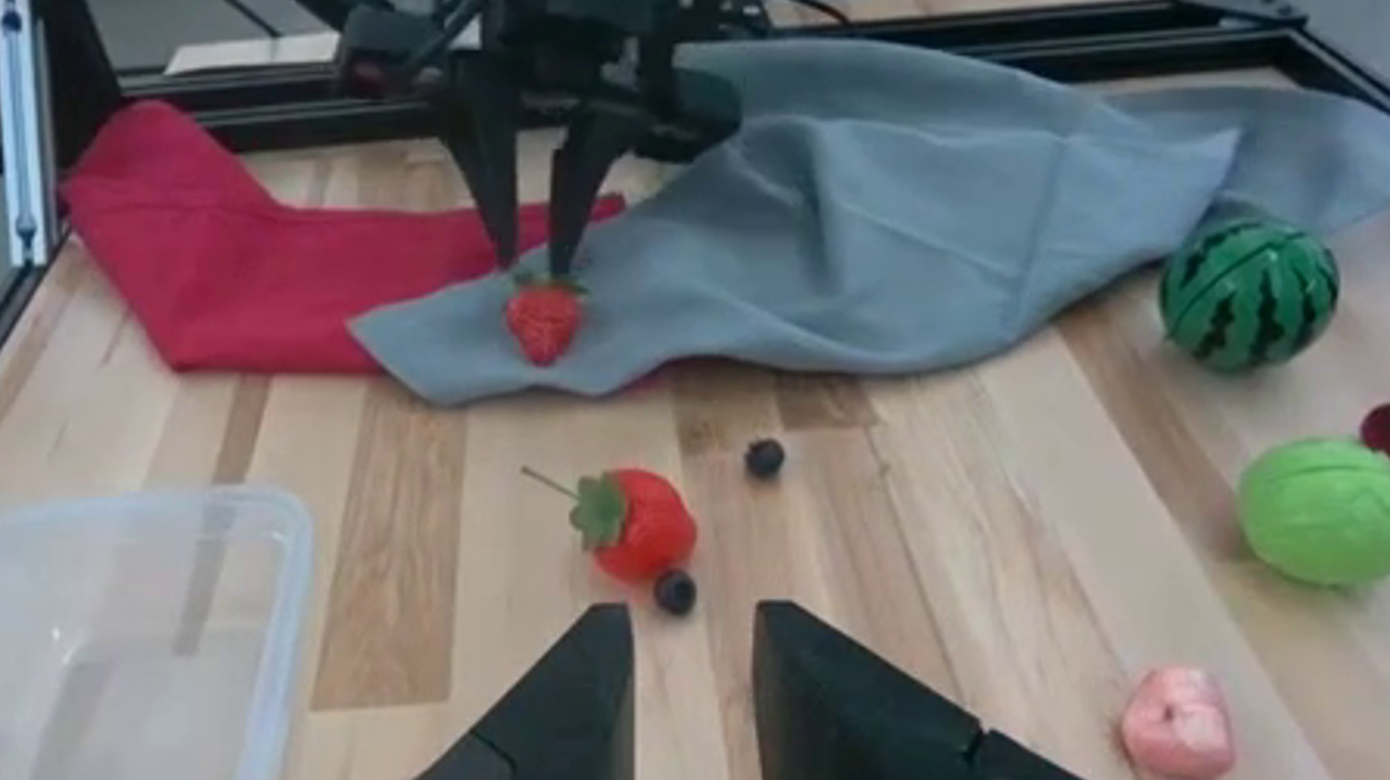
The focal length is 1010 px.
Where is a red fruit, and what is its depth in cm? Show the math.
Location: (639, 520)
Edge pixels: (582, 534), (655, 476)
Span in pixels = sqrt((655 - 582)^2 + (534 - 476)^2) = 93 px
True span: about 3.2 cm
Distance from the camera = focal length * true span / span in pixels = 1010 * 3.2 / 93 = 34.8 cm
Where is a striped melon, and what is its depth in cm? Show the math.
Location: (1248, 287)
Edge pixels: (1209, 368), (1283, 221)
Span in pixels = sqrt((1283 - 1209)^2 + (368 - 221)^2) = 165 px
True span: about 6.1 cm
Distance from the camera = focal length * true span / span in pixels = 1010 * 6.1 / 165 = 37.3 cm
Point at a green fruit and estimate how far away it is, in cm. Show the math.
Location: (1326, 511)
Edge pixels: (1321, 438), (1334, 590)
Span in pixels = sqrt((1334 - 1321)^2 + (590 - 438)^2) = 153 px
True span: about 5.0 cm
Distance from the camera = focal length * true span / span in pixels = 1010 * 5.0 / 153 = 33.0 cm
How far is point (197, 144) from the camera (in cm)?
57.1
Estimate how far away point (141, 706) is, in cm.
33.6
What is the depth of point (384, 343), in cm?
44.5
